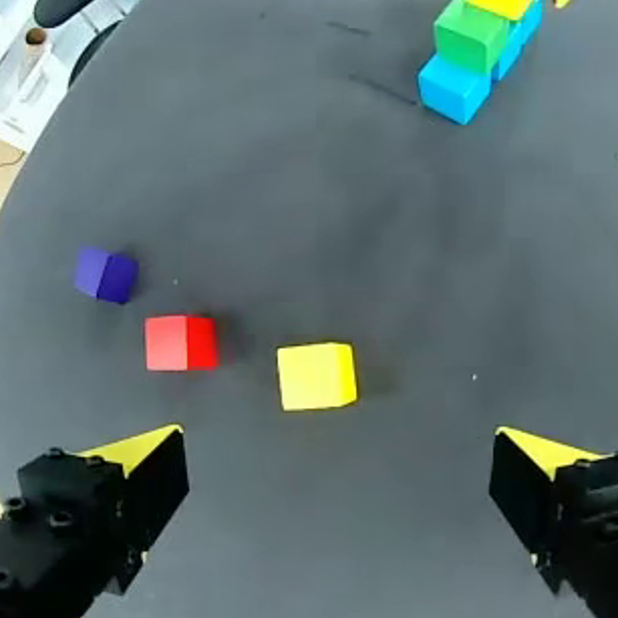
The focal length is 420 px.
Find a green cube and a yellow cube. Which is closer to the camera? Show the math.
Green cube: pixel (470, 37), depth ≈ 17.2 cm
Yellow cube: pixel (319, 371), depth ≈ 19.3 cm
Compare the depths: 17.2 < 19.3
Closer to the camera: green cube
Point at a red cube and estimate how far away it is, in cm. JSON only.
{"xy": [180, 341], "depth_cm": 21.6}
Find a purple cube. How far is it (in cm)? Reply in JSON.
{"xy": [103, 274], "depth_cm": 24.3}
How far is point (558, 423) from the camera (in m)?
0.18
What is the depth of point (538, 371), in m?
0.19
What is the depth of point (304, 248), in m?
0.24
